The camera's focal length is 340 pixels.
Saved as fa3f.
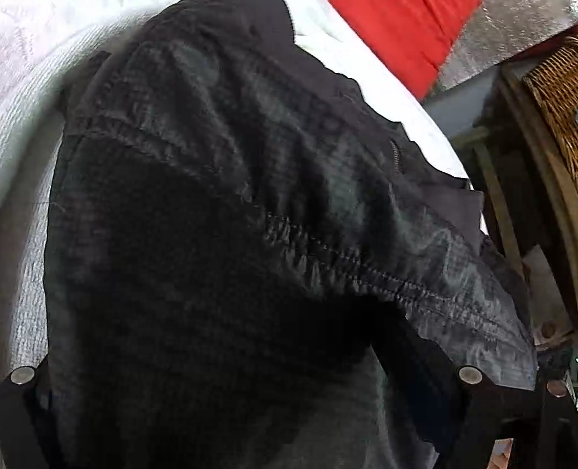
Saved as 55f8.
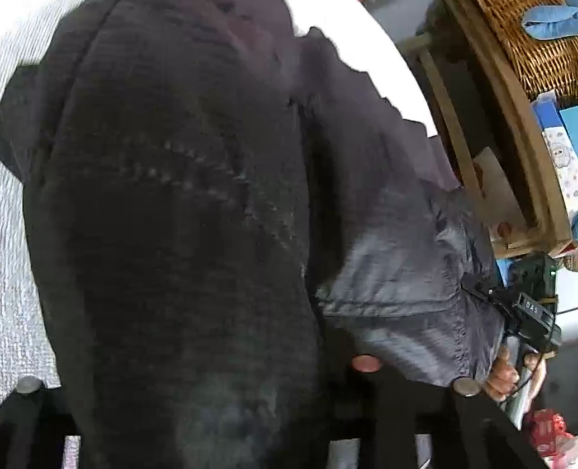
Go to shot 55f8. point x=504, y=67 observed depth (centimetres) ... 64.4
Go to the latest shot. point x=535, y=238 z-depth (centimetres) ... 65.6
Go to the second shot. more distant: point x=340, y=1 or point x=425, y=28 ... point x=425, y=28
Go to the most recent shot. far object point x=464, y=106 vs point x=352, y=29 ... point x=464, y=106
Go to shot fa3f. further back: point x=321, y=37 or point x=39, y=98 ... point x=321, y=37
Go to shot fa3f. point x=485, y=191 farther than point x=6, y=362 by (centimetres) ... 91.9
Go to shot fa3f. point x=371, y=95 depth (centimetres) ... 38.7
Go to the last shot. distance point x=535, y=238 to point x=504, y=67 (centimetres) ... 41.2
